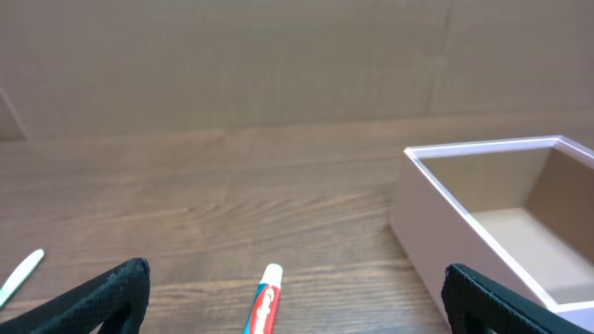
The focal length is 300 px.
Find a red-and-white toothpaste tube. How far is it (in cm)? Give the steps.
Location: (263, 314)
Opposite edges: (255, 297), (277, 304)
Apparent span = sqrt((277 - 255)^2 + (304 - 297)^2) = 23 px
Real span ≈ 2.0 cm
Distance = focal length * real span / apparent span = 300 * 2.0 / 23 = 26.1 cm
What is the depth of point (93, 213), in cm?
38.8
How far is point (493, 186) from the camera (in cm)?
36.2
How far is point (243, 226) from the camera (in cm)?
36.7
